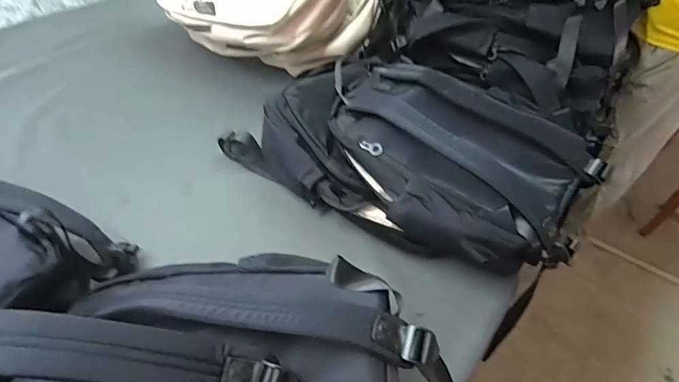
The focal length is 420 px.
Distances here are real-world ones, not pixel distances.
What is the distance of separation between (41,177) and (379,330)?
23.95 inches

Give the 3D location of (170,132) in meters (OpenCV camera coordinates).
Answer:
(-0.343, -0.118, 0.860)

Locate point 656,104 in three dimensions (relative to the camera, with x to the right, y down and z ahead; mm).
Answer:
(1010, -274, 1351)

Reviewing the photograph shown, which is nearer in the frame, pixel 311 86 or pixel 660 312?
pixel 311 86

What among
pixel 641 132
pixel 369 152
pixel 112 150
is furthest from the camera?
pixel 641 132

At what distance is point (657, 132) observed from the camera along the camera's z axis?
1412 mm

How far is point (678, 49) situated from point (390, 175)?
3.948ft

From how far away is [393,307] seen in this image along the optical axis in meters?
0.446

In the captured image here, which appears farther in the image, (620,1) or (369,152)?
(620,1)

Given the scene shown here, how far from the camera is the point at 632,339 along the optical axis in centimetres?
149.6

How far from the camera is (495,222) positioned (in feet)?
1.783

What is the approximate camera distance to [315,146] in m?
0.663

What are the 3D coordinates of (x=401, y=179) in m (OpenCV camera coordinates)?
(0.086, -0.016, 0.589)

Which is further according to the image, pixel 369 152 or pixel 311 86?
pixel 311 86

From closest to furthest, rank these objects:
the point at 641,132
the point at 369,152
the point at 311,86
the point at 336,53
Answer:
the point at 369,152 → the point at 311,86 → the point at 336,53 → the point at 641,132

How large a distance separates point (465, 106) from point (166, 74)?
2.233 feet

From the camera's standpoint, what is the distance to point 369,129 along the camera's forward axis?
0.636m

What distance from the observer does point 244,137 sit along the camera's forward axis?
0.733 metres

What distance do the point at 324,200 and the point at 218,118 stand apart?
39.9 centimetres

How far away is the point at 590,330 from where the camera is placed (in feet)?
4.907

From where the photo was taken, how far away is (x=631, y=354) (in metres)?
1.461

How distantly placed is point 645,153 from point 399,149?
130.7 centimetres

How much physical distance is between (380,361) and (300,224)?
11.47 inches
